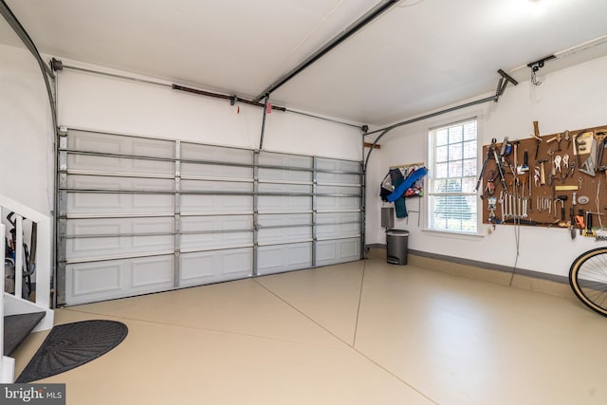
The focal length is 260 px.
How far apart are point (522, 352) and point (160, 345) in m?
3.20

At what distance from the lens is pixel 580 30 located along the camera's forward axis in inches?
111

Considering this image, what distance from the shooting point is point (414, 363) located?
83.4 inches

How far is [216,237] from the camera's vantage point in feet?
14.3

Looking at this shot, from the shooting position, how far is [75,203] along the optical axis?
341 centimetres

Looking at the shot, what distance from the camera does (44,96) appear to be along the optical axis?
326cm

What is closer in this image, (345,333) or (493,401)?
(493,401)

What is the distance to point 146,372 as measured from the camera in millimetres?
2027

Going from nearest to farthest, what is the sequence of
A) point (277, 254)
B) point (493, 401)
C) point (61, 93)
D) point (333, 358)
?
1. point (493, 401)
2. point (333, 358)
3. point (61, 93)
4. point (277, 254)

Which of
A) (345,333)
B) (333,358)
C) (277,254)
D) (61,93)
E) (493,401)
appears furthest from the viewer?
(277,254)

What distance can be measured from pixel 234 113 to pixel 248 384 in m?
3.94

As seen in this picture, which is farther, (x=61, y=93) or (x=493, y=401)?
(x=61, y=93)

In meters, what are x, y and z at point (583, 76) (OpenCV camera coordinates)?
(3.67, -1.65, 3.44)

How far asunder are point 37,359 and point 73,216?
71.5 inches

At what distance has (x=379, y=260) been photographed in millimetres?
5992

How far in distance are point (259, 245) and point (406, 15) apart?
382cm

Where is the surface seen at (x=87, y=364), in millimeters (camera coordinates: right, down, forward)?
(-1731, 1301, 2105)

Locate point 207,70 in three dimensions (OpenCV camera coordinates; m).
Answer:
(-1.36, -1.87, 3.72)

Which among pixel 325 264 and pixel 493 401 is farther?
pixel 325 264

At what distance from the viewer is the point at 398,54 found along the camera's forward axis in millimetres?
3273

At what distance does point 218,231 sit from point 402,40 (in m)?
3.70

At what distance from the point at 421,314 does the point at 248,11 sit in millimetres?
3743

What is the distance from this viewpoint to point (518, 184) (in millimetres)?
4027
